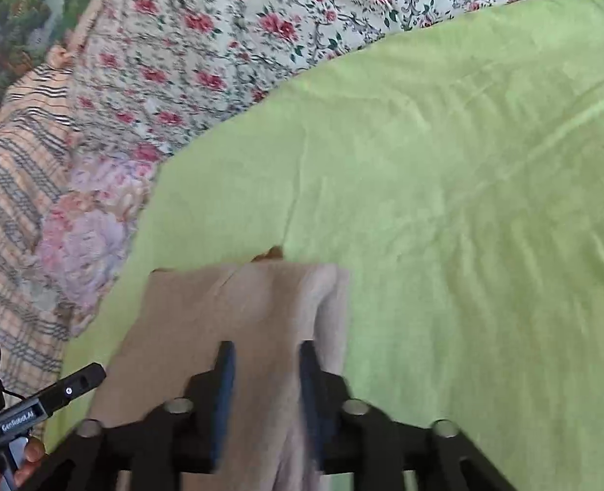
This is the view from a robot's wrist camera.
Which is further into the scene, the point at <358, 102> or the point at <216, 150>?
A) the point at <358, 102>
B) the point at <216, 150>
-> B
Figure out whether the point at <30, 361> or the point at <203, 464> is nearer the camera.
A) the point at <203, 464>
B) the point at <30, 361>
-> A
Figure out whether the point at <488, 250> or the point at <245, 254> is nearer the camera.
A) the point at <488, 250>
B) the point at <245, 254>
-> A
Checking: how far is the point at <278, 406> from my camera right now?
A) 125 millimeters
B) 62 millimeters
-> A
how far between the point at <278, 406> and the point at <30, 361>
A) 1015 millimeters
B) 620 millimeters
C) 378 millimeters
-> B
